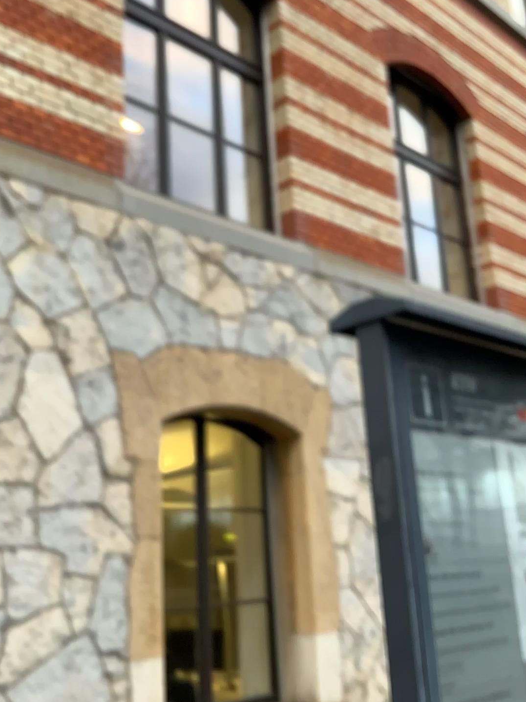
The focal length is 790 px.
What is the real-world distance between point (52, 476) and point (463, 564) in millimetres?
2828

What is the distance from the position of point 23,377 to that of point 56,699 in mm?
1664

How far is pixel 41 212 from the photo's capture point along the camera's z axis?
4.64 meters

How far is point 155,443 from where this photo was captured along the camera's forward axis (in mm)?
4877

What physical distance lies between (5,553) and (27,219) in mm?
1851

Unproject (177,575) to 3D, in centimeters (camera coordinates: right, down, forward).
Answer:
(-52, 136, 490)

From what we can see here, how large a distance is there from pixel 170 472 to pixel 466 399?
9.70 feet

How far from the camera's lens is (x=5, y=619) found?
401cm

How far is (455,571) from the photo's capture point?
2042mm

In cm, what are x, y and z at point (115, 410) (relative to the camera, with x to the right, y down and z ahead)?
(-88, 35, 474)

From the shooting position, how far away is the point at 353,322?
198cm

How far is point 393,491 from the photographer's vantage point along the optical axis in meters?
1.95

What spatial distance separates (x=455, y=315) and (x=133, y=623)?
3085mm

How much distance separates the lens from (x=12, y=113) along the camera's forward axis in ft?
15.7

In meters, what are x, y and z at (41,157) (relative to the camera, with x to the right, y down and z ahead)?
(-1.34, -1.17, 4.75)

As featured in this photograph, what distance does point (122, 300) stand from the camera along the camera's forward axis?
495cm

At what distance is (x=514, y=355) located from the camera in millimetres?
2466
